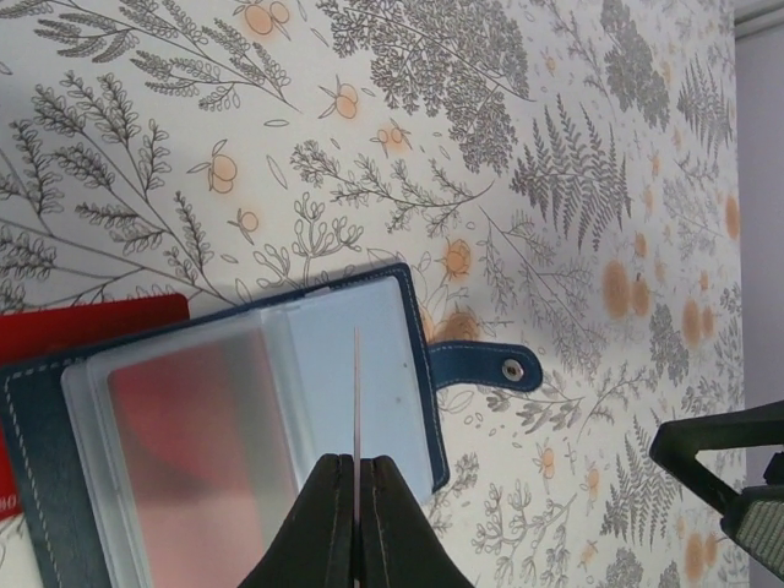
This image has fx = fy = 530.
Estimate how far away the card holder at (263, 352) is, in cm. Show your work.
Actual span ≈ 18.8 cm
Edge pixels: (22, 497), (538, 361)
Apparent span = √((538 − 22)² + (497 − 361)²) = 534 px
Distance from the camera = focal length × actual span ÷ apparent span = 530 × 18.8 ÷ 534 = 18.7 cm
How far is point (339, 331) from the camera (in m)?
0.199
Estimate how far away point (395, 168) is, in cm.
23.9
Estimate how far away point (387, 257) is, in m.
0.233
